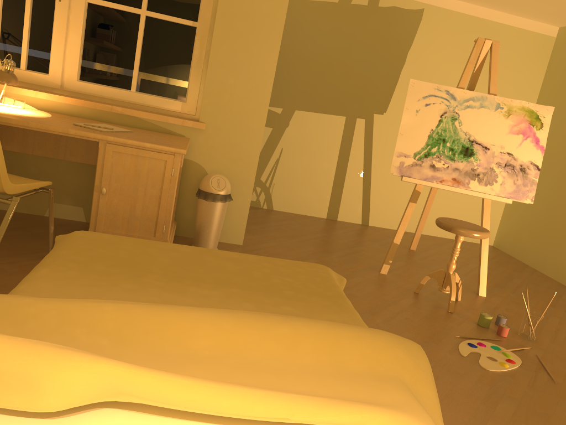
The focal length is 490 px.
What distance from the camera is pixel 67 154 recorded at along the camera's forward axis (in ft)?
10.7

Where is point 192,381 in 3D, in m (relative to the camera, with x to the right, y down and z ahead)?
(-0.19, 0.35, 1.02)

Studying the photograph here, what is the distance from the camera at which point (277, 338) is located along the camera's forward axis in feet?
4.36

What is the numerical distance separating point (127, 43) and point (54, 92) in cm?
60

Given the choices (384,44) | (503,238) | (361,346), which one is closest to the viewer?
(361,346)

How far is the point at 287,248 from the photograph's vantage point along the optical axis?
383cm

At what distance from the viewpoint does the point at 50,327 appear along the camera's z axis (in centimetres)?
120

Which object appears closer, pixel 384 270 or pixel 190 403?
pixel 190 403

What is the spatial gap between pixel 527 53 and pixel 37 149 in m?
4.73

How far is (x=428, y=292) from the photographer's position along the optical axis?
3.48 metres

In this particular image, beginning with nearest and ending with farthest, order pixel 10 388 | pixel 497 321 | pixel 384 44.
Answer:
1. pixel 10 388
2. pixel 497 321
3. pixel 384 44

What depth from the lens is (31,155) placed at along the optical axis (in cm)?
331

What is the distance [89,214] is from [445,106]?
268 centimetres

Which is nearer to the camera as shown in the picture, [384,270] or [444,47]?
[384,270]

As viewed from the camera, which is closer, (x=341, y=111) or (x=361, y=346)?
(x=361, y=346)

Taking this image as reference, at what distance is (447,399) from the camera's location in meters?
2.11

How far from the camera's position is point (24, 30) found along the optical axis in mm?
3239

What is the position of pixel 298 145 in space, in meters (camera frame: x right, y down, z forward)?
(0.16, -0.68, 4.98)

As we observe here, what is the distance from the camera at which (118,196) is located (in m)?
2.79

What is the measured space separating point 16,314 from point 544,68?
5525 mm

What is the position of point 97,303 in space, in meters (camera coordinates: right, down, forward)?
(-0.48, 0.24, 1.27)

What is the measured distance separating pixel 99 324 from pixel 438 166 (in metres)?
2.92

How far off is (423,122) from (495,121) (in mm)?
520
